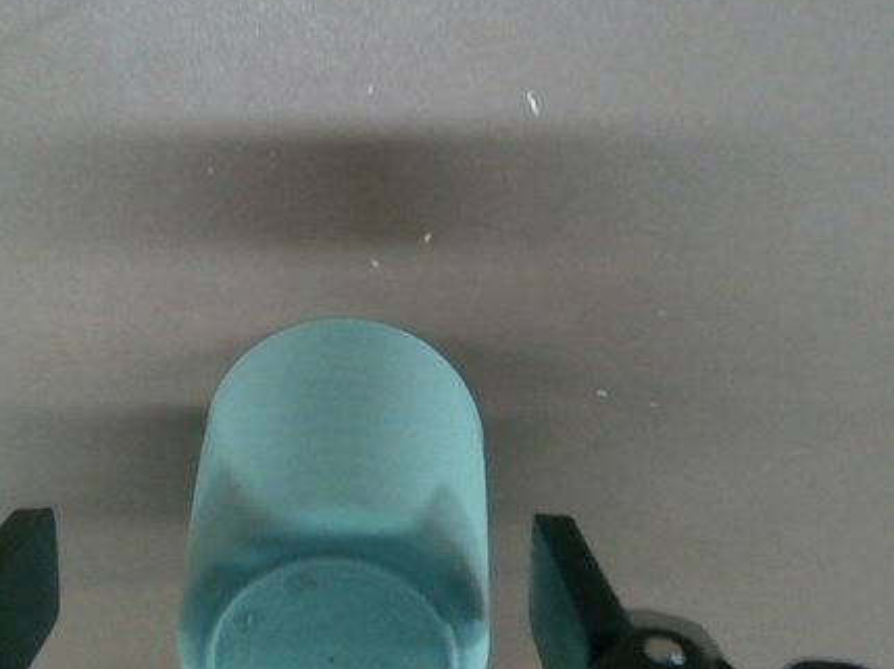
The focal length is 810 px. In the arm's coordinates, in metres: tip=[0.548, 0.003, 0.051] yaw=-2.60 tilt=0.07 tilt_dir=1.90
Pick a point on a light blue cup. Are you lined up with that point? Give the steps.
Light blue cup: pixel (334, 622)
Going straight down, the gripper lands at: (302, 534)
Gap right in the picture: about 0.008 m
Gap up in the picture: about 0.001 m
Picture right, in the arm's axes = (cos(yaw), sin(yaw)) = (cos(-2.60), sin(-2.60)) = (-0.857, -0.516)
Picture up, in the arm's axes = (-sin(yaw), cos(yaw)) = (0.516, -0.857)
Move = gap right * picture right + gap up * picture up = 0.008 * (-0.857, -0.516) + 0.001 * (0.516, -0.857) = (-0.006, -0.005) m
New position = tip + move = (0.548, 0.003) + (-0.006, -0.005) = (0.542, -0.002) m
Length of the move = sqrt((-0.006)^2 + (-0.005)^2) = 0.008 m
Lined up (within 0.02 m)? 0.008 < 0.02, so yes
